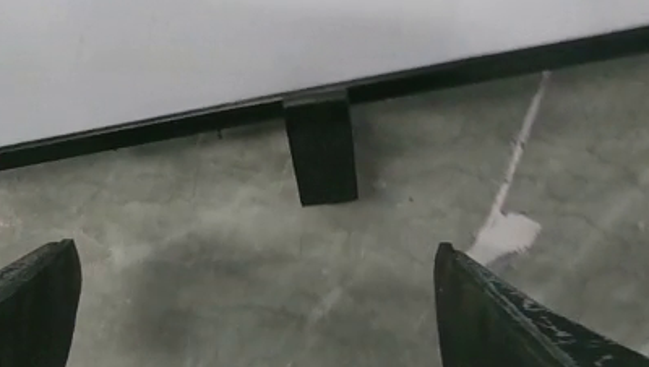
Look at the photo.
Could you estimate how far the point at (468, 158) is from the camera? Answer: 17.2 centimetres
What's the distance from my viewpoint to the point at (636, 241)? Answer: 17.4 centimetres
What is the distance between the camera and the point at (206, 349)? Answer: 18.1 centimetres
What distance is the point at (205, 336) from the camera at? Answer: 18.1 centimetres
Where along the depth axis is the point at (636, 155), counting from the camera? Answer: 17.1 centimetres
